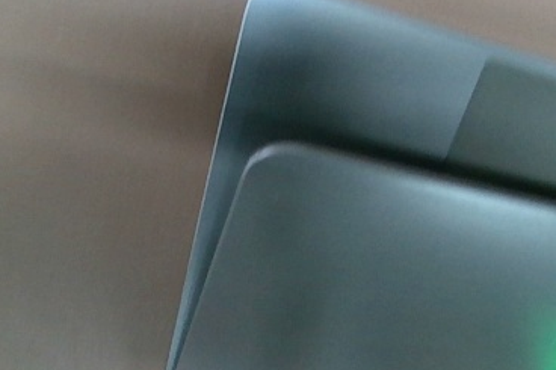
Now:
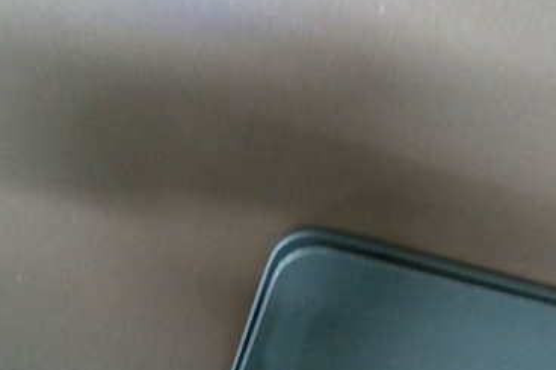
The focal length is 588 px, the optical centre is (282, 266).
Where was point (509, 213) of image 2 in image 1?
out of view
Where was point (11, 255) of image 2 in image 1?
[52, 12]
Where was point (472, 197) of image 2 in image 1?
out of view
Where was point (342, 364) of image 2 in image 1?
[307, 105]
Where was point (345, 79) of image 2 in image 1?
out of view
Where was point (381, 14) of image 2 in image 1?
out of view
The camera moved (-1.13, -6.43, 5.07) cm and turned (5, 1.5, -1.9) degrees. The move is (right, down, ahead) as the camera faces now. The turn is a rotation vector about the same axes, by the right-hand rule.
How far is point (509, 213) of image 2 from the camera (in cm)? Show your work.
In image 1: out of view, so can't triangulate
Estimated depth ~ 14.7 cm
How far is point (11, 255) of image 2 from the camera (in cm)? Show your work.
In image 1: (52, 12)
Lens distortion: small
Without the rotation = (52, 12) rotated by (-5, -1.5, 1.9) degrees = (50, 61)
Shift in y = 61 - 255 = -194 px
Pixels from centre = 61 - 266 = -205 px
Depth = (focal length * move down - pixels from centre * move ahead) / shift = (588 * (-6.43) - (-205) * 5.07) / (-194) = (-3780.84 - (-1039.35)) / (-194) = -2741.49 / (-194) = 14.1 cm
